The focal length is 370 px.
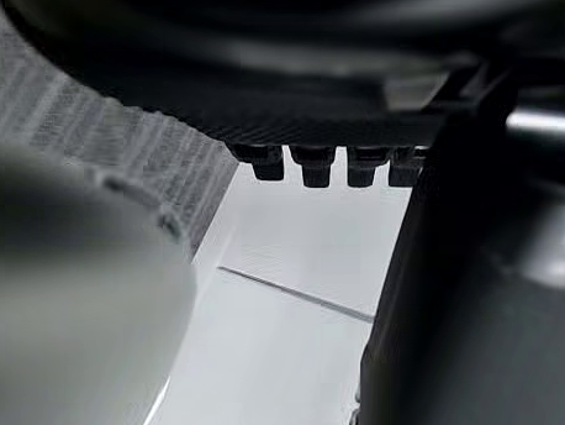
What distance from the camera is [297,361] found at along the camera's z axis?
1.289ft

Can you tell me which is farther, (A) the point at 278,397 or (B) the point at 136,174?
(B) the point at 136,174

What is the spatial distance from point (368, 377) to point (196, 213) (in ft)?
2.138

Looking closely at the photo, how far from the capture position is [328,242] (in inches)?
17.35

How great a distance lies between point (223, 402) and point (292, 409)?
0.126m

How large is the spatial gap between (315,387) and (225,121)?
1.137 feet

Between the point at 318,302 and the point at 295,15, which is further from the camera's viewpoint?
the point at 318,302

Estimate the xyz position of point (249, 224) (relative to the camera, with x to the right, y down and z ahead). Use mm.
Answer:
(-51, 19, 615)

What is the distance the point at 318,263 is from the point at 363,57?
39.7 centimetres

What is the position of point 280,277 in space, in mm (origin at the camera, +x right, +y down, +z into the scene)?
(-2, 85, 483)

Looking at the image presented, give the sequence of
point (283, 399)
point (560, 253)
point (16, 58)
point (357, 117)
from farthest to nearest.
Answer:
point (16, 58)
point (283, 399)
point (357, 117)
point (560, 253)

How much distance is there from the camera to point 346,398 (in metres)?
0.323

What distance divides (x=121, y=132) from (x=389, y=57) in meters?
0.642

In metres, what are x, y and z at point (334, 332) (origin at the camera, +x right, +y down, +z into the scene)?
(0.054, 0.124, 0.368)

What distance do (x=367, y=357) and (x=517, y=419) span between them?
0.090ft

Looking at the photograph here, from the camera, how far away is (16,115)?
0.565m

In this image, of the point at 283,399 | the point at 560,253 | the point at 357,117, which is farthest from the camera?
the point at 283,399

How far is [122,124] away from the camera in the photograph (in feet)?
2.063

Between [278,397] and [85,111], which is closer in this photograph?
[278,397]

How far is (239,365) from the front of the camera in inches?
18.36

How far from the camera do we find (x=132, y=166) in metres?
0.634

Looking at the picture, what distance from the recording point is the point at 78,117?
0.599 m

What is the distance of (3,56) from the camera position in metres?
0.556
